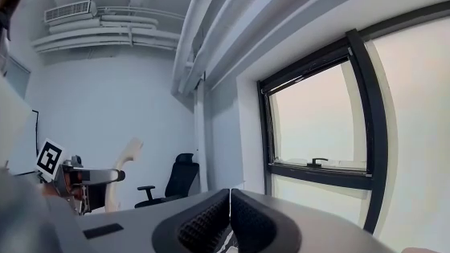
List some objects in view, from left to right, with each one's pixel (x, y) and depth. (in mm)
black office chair: [184, 170]; 1654 mm
white pipe: [199, 123]; 1574 mm

